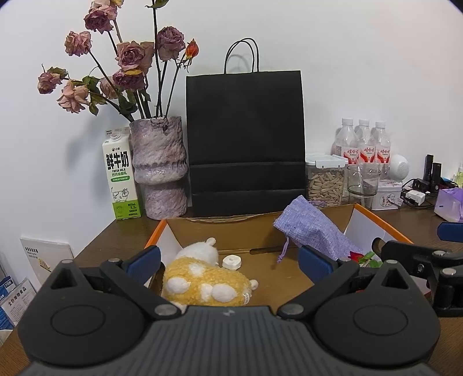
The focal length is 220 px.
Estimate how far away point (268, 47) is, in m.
0.475
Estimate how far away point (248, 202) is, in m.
0.482
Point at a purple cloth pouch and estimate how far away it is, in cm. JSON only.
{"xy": [312, 231], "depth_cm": 27.3}
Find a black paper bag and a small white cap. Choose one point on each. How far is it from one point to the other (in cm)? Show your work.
Black paper bag: pixel (244, 138), depth ≈ 44.9 cm
Small white cap: pixel (231, 262), depth ≈ 31.3 cm
Difference in the image plane ≈ 22.2 cm
Depth difference = 44.9 - 31.3 = 13.6 cm
Straight-line distance = √(difference in the image plane² + depth difference²) = √(22.2² + 13.6²) = 26.0 cm
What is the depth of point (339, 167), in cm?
45.1
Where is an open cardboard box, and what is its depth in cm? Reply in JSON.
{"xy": [228, 231], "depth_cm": 34.2}
